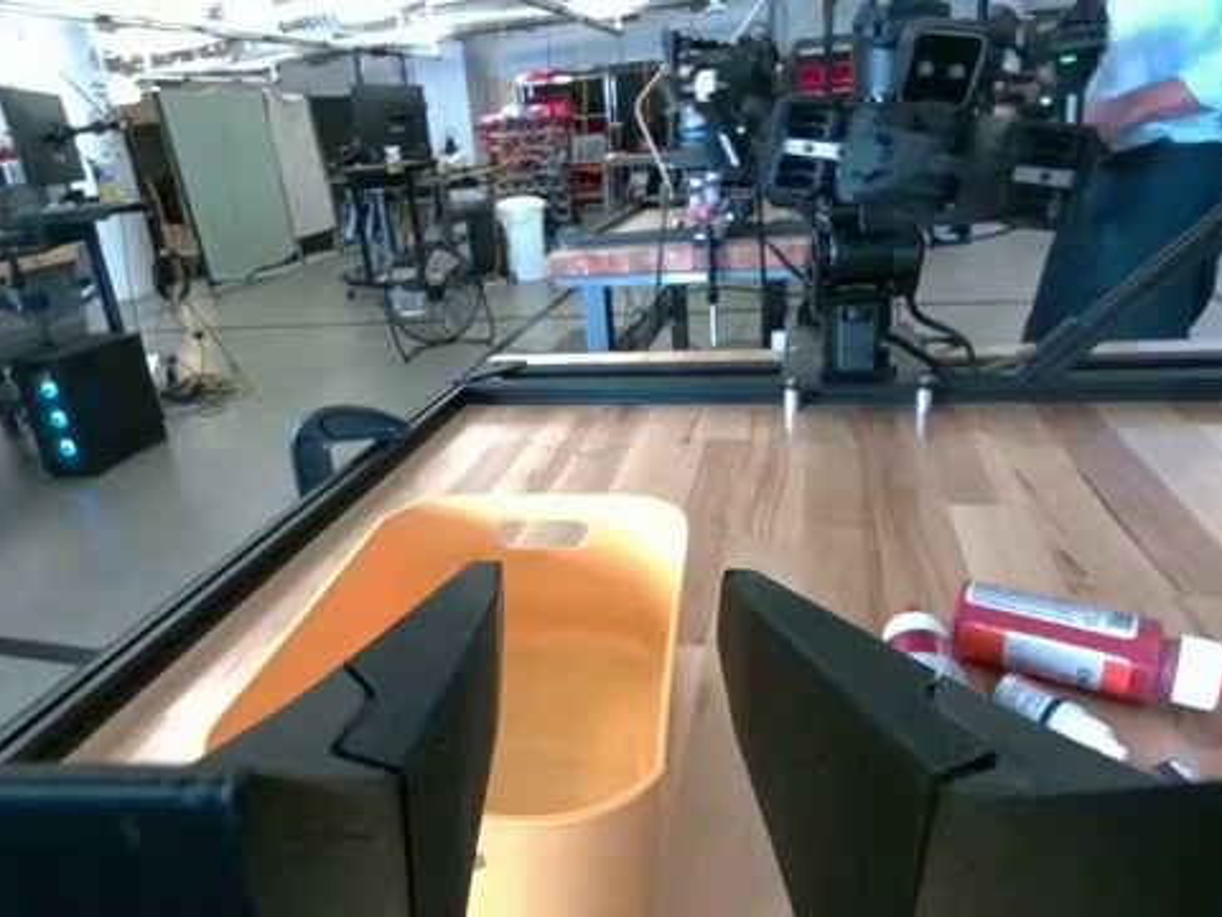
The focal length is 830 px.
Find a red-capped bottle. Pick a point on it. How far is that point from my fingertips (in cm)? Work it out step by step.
Where the fingertips would meet: pixel (629, 613), depth ~ 11.0 cm
Red-capped bottle: pixel (1093, 648), depth ~ 33.8 cm
Forward = object depth - fingertip depth = 33.8 - 11.0 = 22.8 cm
Right of the fingertips ~ 21.3 cm
Down from the fingertips ~ 5.5 cm
Total distance = sqrt(forward**2 + right**2 + down**2) = sqrt(22.8**2 + 21.3**2 + 5.5**2) = 31.7 cm
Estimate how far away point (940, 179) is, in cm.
47.4
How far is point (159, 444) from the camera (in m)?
3.606
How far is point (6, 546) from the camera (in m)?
2.764
